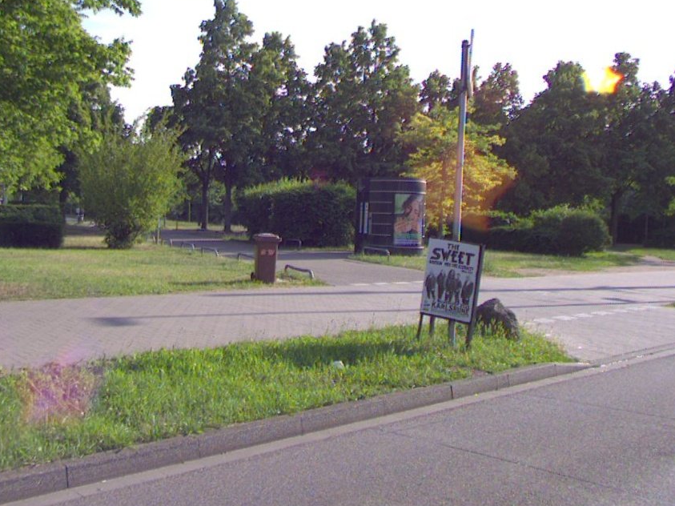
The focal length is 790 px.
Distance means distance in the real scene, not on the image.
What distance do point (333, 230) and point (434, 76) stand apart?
76.1ft

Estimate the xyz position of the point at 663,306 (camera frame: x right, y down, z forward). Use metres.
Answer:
(5.86, 0.92, 15.86)

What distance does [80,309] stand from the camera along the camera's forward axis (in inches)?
388

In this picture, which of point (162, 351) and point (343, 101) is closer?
point (162, 351)

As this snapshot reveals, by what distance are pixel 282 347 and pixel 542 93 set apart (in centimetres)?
5193

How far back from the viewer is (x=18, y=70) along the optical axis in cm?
1211

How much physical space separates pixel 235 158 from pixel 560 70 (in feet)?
80.3

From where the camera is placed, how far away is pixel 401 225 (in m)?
28.0

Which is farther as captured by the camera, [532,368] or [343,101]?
[343,101]

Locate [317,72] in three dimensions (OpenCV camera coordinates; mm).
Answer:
(-1472, -12462, 57146)

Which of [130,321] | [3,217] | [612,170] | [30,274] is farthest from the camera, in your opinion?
[612,170]

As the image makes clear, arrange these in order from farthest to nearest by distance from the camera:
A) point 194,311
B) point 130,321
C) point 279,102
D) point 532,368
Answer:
1. point 279,102
2. point 194,311
3. point 130,321
4. point 532,368

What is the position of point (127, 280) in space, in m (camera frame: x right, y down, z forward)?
(-3.66, 0.47, 13.53)

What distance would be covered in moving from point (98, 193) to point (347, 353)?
814 inches

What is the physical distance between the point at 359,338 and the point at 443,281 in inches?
47.7

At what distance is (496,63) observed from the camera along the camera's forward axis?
5662 cm

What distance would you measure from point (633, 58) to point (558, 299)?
4923cm

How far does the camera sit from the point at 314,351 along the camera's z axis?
812 cm

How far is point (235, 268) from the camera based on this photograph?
60.0ft

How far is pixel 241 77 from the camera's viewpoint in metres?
48.5

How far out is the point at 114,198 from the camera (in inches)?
1060

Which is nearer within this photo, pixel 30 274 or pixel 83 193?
pixel 30 274

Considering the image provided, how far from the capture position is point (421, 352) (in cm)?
851
